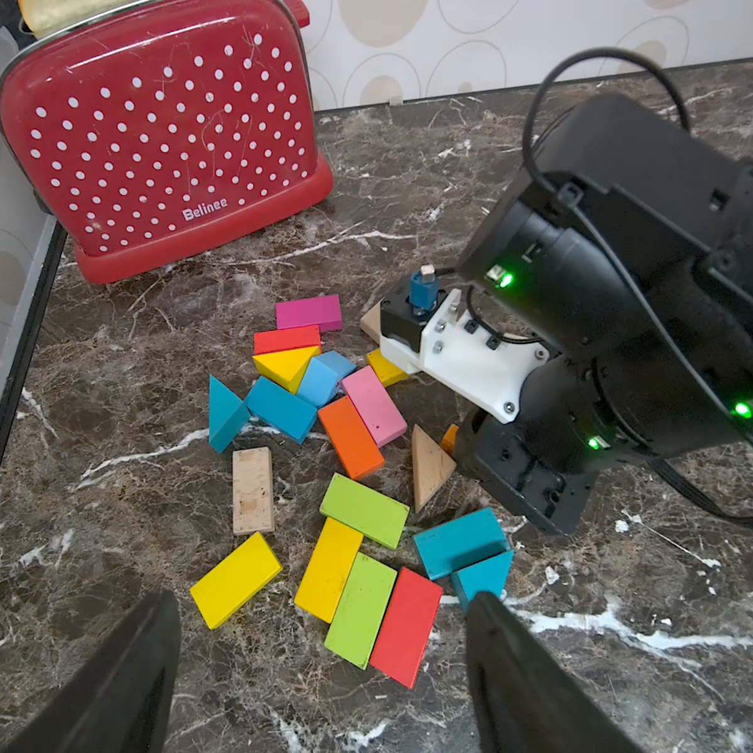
the lime-green brick located at (x=352, y=631) aperture needed:
3.0cm
the yellow brick located at (x=248, y=568)_width:
3.1cm
Euclidean distance the pink brick located at (x=378, y=411) to the lime-green brick located at (x=352, y=631):
14.8cm
